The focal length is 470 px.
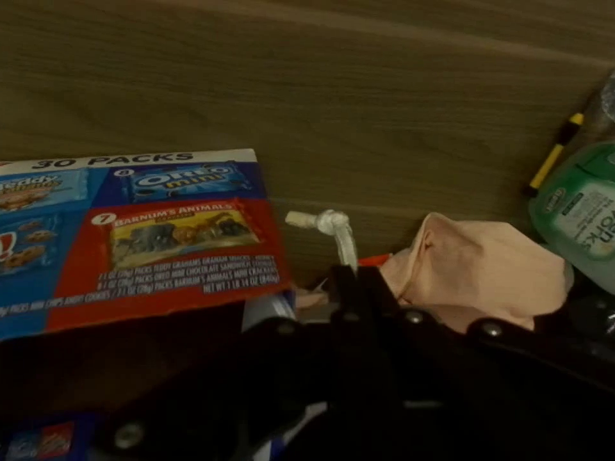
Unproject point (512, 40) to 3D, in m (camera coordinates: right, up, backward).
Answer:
(0.169, 0.158, -0.406)

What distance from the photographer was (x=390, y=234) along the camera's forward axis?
1.596 feet

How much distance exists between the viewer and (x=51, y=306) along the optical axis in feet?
0.713

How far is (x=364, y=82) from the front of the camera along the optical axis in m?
0.404

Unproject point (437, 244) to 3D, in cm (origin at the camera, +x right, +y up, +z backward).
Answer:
(12.2, -1.4, -45.7)

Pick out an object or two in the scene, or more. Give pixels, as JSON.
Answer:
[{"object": "white rope", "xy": [333, 221]}]

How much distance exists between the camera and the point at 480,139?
44.8 cm

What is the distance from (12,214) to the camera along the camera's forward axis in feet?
0.966

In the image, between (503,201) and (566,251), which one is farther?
(503,201)

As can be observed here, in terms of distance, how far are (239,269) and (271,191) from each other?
0.712 ft

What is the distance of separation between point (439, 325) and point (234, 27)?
31.5 centimetres

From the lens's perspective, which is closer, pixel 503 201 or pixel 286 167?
pixel 286 167

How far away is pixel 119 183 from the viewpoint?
1.100 ft

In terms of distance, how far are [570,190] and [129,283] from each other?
15.02 inches

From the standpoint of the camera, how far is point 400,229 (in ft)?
1.593

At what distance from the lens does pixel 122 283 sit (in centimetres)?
22.8

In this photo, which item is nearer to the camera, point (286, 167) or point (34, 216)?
point (34, 216)

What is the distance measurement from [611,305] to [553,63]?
218mm
